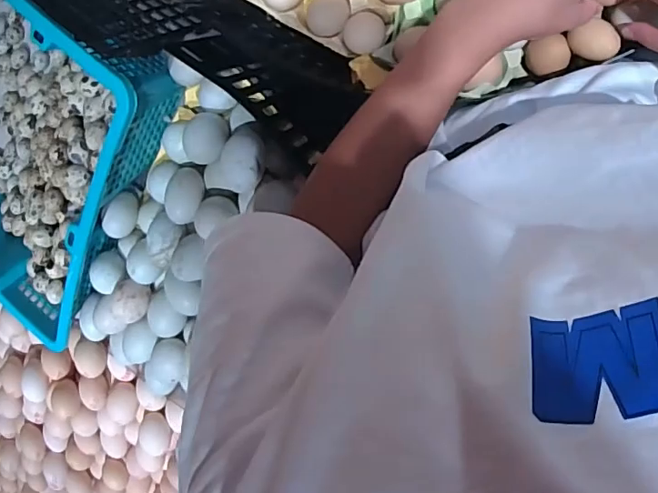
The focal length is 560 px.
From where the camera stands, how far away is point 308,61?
20.24 inches

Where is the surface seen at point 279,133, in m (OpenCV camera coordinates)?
(-0.049, -0.101, 0.507)

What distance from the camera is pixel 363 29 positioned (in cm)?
44.1

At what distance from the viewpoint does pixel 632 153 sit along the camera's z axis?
0.24 metres

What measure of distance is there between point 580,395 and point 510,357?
0.095 feet

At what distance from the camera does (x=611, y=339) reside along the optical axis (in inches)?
7.23

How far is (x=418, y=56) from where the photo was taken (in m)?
0.35

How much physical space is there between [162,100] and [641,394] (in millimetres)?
534

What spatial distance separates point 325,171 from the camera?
385 mm

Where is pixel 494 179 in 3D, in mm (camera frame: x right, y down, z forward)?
(95, -39, 313)

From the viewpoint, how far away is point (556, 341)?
193mm

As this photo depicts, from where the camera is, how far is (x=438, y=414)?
0.19 meters

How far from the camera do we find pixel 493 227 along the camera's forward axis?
0.28 m

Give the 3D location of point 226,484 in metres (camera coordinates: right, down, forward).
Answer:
(-0.051, 0.098, 0.222)
